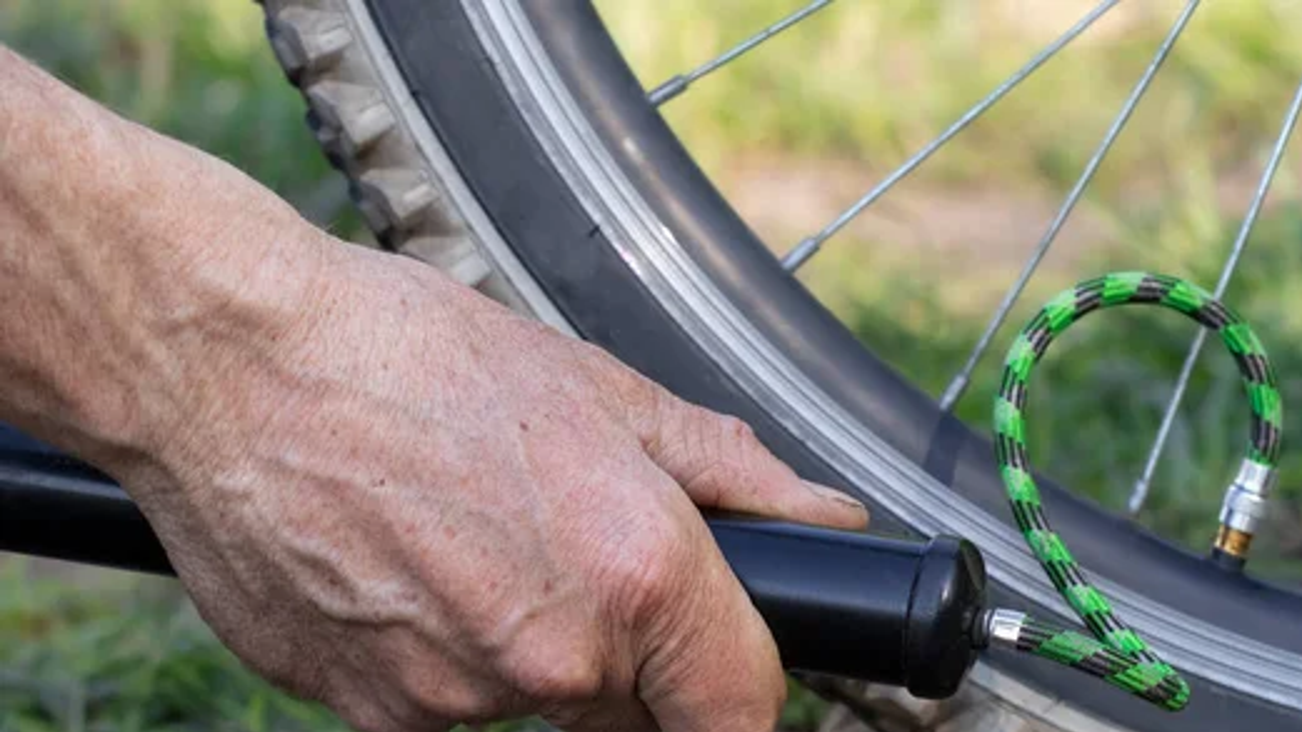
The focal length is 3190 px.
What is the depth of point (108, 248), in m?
0.547
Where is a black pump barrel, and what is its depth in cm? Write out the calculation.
Pixel: (863, 600)
Edge pixels: (713, 535), (973, 640)
Size in pixels = √((973 − 713)² + (640 − 535)²) = 280 px
Real size ≈ 5.0 cm
Depth = focal length × real size / size in pixels = 3190 × 5.0 / 280 = 57.0 cm
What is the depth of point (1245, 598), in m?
0.660
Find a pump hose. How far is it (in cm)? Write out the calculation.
Pixel: (1040, 533)
Edge pixels: (1100, 673), (1155, 278)
Size in pixels = √((1155 − 1100)² + (673 − 278)²) = 399 px
Real size ≈ 7.6 cm
Depth = focal length × real size / size in pixels = 3190 × 7.6 / 399 = 60.8 cm
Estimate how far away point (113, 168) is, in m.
0.547
